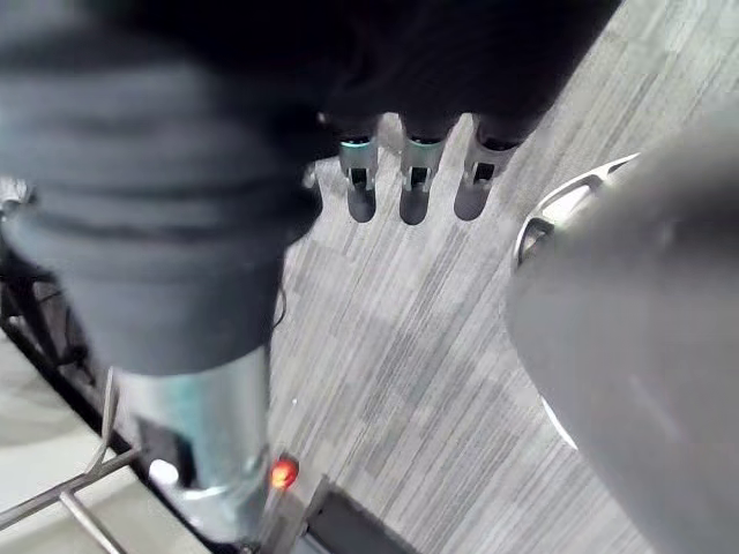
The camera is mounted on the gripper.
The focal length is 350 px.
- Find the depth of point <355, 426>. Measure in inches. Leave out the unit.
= 30.2
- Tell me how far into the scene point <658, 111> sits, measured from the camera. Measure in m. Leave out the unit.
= 0.471
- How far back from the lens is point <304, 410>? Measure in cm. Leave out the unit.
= 81.5
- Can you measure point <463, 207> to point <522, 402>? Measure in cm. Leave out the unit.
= 54.9
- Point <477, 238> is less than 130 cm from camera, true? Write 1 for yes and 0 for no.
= 1
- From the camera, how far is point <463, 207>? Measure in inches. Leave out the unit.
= 6.7
